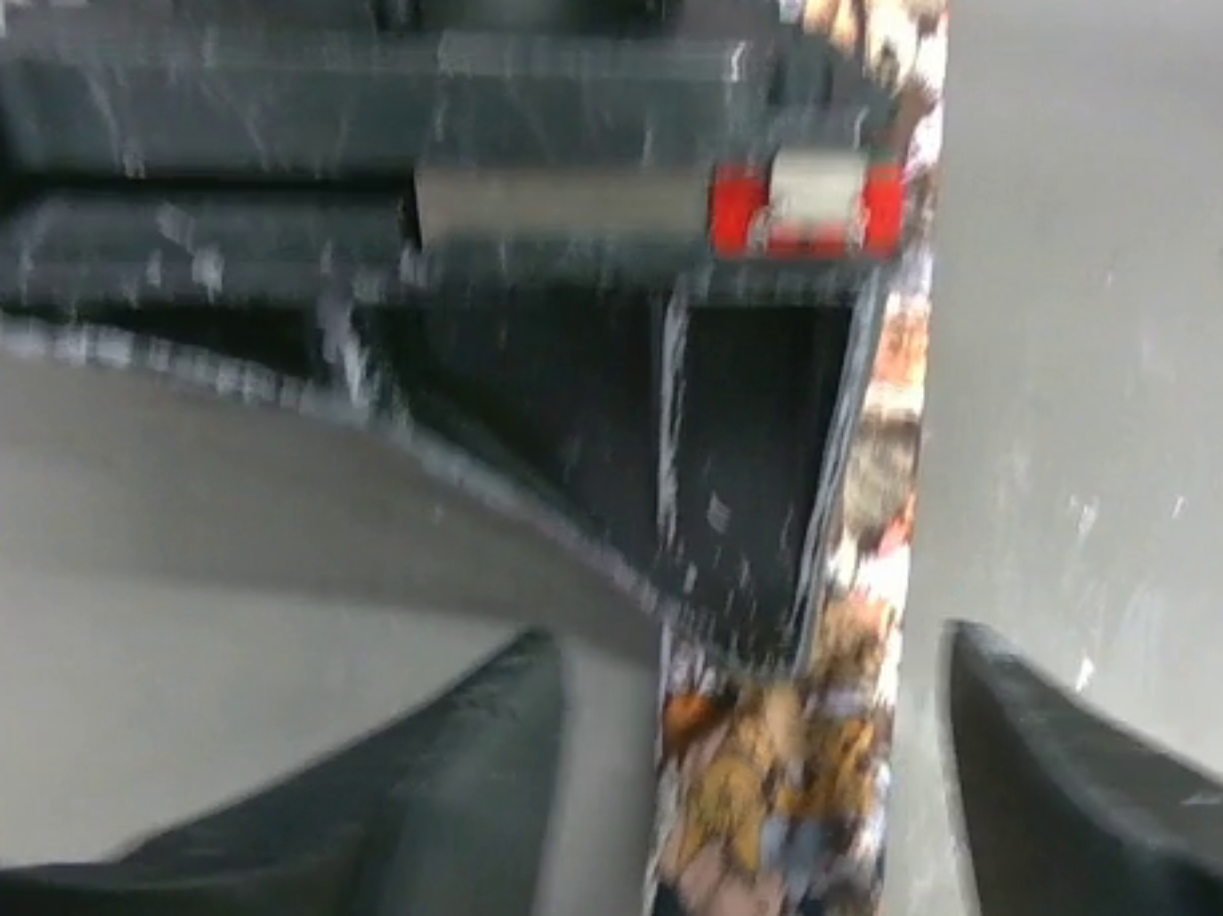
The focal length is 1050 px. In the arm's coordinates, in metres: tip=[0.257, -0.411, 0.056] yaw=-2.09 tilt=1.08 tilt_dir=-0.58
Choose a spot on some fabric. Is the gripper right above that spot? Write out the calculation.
Fabric: pixel (770, 770)
Going straight down, the gripper lands at: (743, 658)
Offset right in the picture ≈ 0.005 m
Offset up in the picture ≈ -0.017 m
Picture right, in the arm's axes = (cos(yaw), sin(yaw)) = (cos(-2.09), sin(-2.09)) = (-0.496, -0.868)
Picture up, in the arm's axes = (-sin(yaw), cos(yaw)) = (0.868, -0.496)
Move = offset right × picture right + offset up × picture up = 0.005 × (-0.496, -0.868) + (-0.017) × (0.868, -0.496) = (-0.017, 0.004) m
Goal = tip + move = (0.257, -0.411) + (-0.017, 0.004) = (0.240, -0.407) m
Length of the move = √((-0.017)² + 0.004²) = 0.017 m
Lined up (within 0.02 m)? 0.017 < 0.02, so yes
